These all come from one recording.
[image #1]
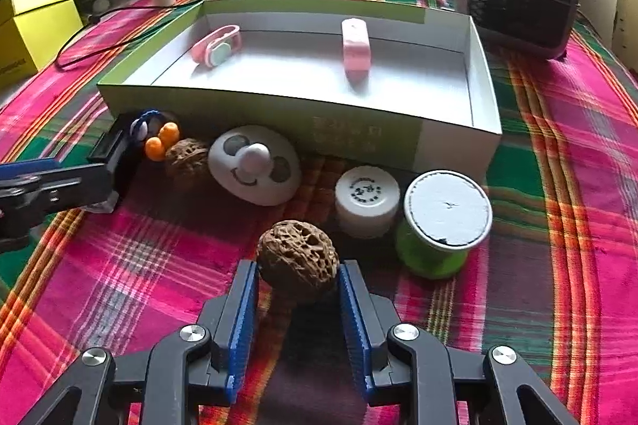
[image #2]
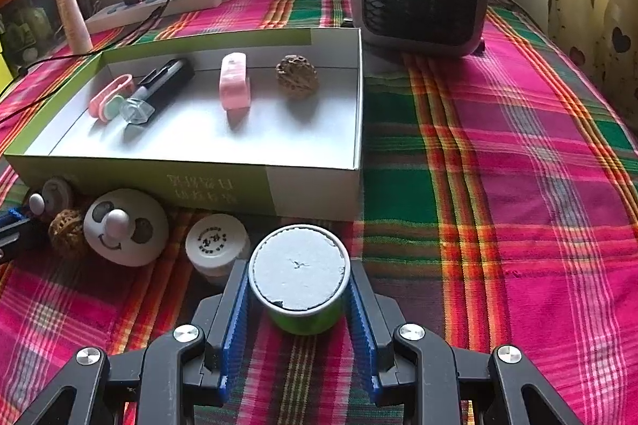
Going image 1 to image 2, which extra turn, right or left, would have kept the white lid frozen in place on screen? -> left
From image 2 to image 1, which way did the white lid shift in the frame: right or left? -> right
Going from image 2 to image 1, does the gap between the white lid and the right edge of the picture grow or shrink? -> shrink
